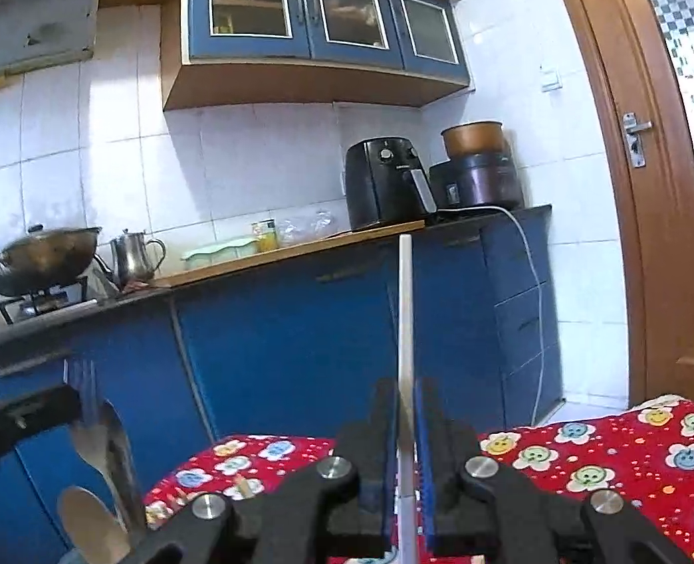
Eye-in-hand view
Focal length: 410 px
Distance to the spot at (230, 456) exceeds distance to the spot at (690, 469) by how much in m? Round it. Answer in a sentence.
From the viewpoint, the spot at (230, 456) is farther than the spot at (690, 469) by approximately 0.23 meters.

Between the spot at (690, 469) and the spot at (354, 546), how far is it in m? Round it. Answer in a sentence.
Going straight from the spot at (354, 546) to the spot at (690, 469) covers 0.32 meters.

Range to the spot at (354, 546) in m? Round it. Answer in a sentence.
Judging by eye, the spot at (354, 546) is 0.06 meters from the camera.

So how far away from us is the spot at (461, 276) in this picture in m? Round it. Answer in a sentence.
The estimated depth of the spot at (461, 276) from the camera is 1.09 meters.

